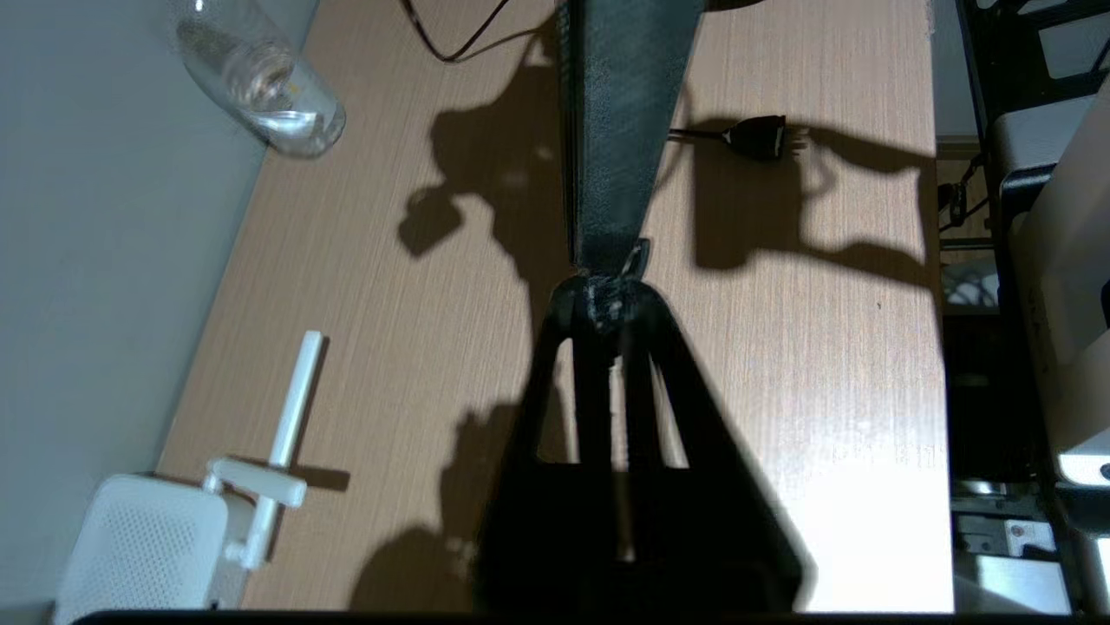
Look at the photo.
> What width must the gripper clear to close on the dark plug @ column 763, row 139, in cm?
That'd be about 3.7 cm.
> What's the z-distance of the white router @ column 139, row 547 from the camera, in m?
0.321 m.
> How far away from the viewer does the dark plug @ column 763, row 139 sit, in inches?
Around 13.9 in.
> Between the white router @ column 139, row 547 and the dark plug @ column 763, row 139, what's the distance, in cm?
They're about 44.4 cm apart.
